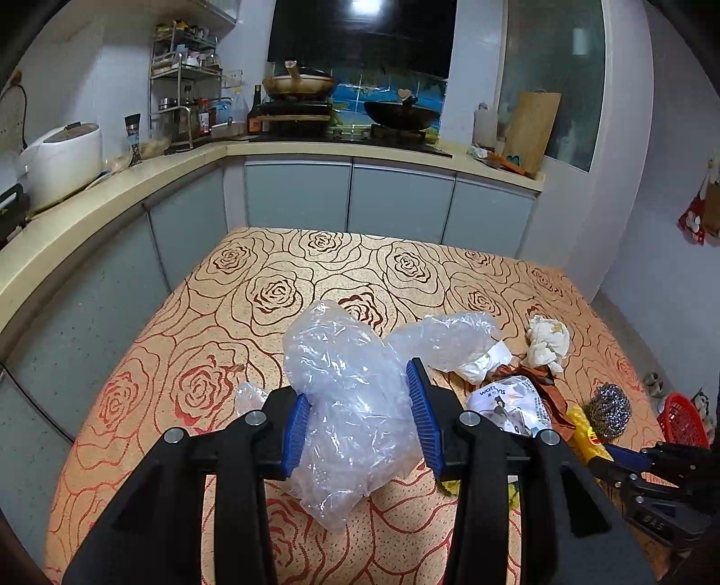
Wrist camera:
Relative to the camera, is the spot at pixel x=249, y=111 nearer than the spot at pixel x=374, y=113? Answer yes or no.
Answer:
No.
Checking: how far is the spot at pixel x=503, y=104 from my camera right now in cm? Tell me briefly.
Answer:
The depth is 104.5 centimetres.
How far from the spot at pixel x=503, y=104 is the spot at pixel x=536, y=348 in cm? Tell me briefly.
Answer:
It comes to 146.5 centimetres.
